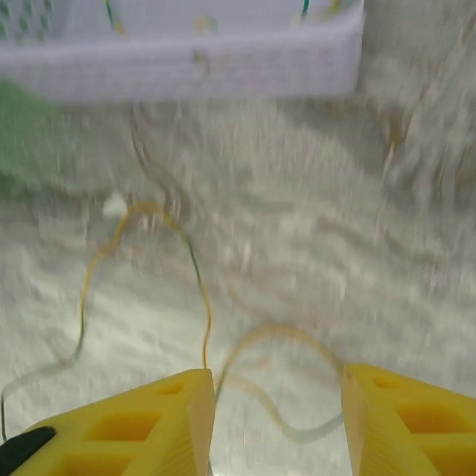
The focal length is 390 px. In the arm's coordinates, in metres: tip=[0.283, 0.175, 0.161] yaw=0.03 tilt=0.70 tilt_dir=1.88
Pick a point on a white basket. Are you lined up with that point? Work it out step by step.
White basket: pixel (58, 49)
Where the gripper would land, going straight down: (332, 350)
Offset right in the image ≈ -0.133 m
Offset up in the image ≈ 0.165 m
Image right, in the arm's axes = (cos(yaw), sin(yaw)) = (cos(0.03), sin(0.03)) = (1.000, 0.030)
Image up, in the arm's axes = (-sin(yaw), cos(yaw)) = (-0.030, 1.000)
Move = offset right × image right + offset up × image up = -0.133 × (1.000, 0.030) + 0.165 × (-0.030, 1.000) = (-0.138, 0.161) m
New position = tip + move = (0.283, 0.175) + (-0.138, 0.161) = (0.145, 0.336) m
Length of the move = √((-0.138)² + 0.161²) = 0.212 m
Lined up (within 0.02 m)? 0.212 ≥ 0.02, so no
